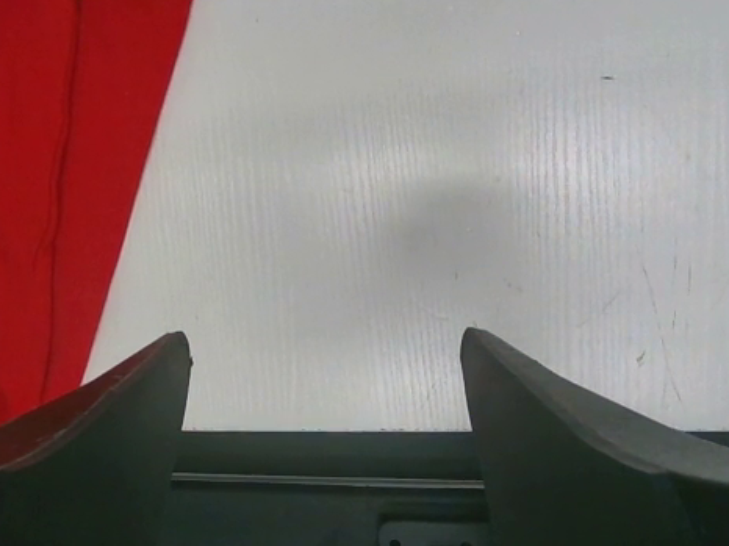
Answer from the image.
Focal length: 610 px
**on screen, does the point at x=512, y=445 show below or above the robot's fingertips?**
Below

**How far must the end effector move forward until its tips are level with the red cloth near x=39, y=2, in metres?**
Approx. 0.253 metres

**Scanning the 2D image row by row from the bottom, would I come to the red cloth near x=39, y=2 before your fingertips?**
No

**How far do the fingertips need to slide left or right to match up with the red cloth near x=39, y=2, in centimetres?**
16.2 centimetres left

